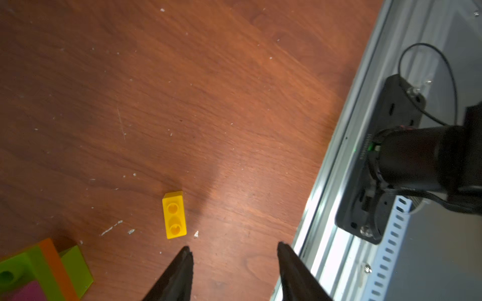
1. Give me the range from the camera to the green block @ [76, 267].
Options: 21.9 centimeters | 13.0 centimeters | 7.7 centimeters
13.0 centimeters
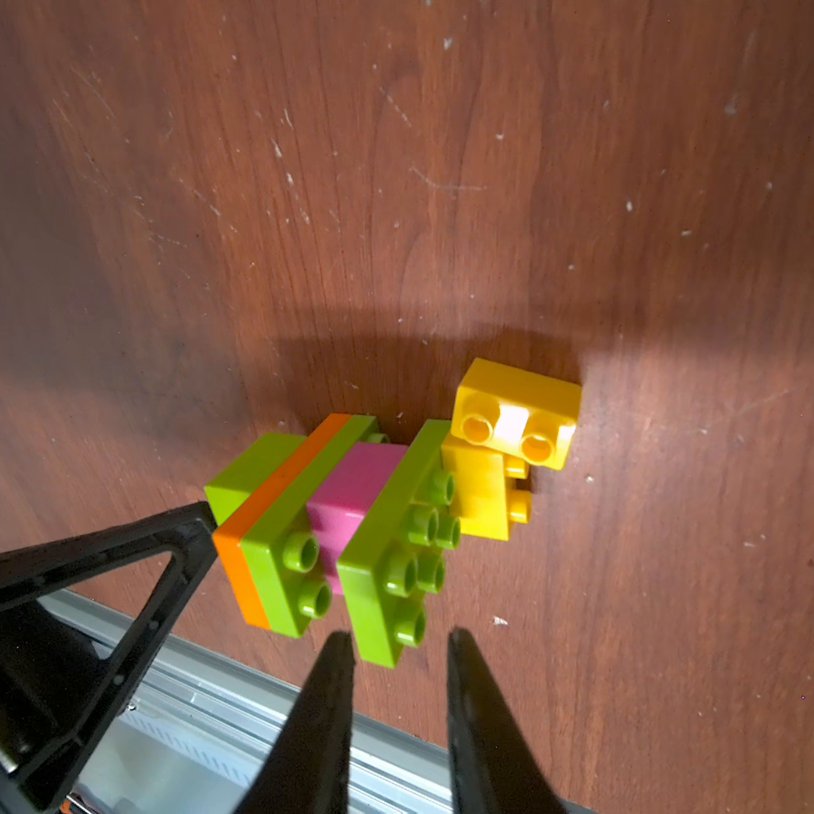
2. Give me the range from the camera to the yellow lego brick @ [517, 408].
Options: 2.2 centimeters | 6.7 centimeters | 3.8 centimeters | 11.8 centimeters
11.8 centimeters
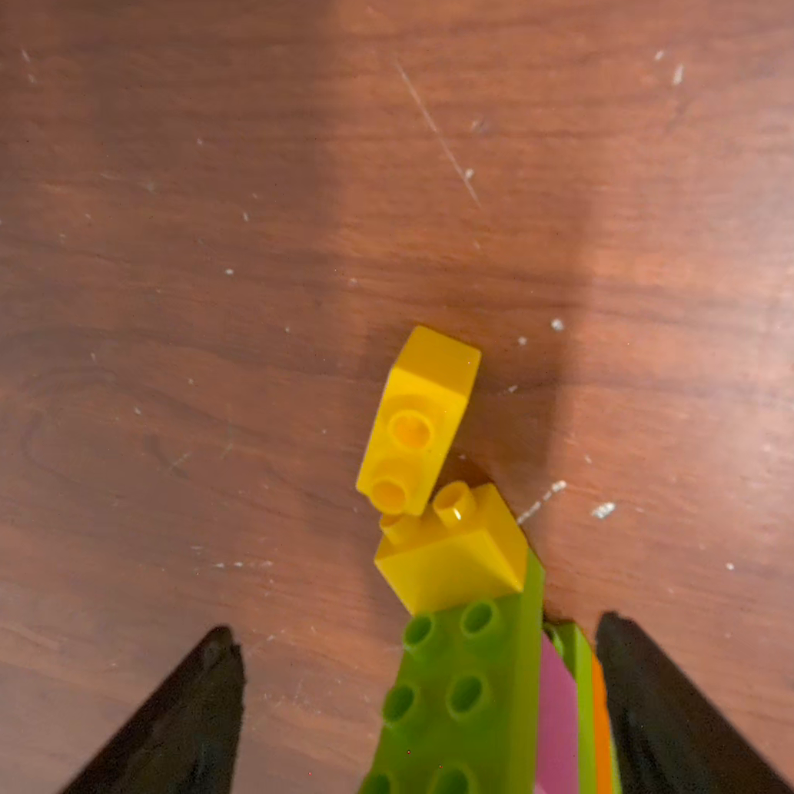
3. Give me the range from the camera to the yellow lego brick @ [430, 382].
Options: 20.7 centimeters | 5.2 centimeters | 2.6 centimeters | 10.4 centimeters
10.4 centimeters
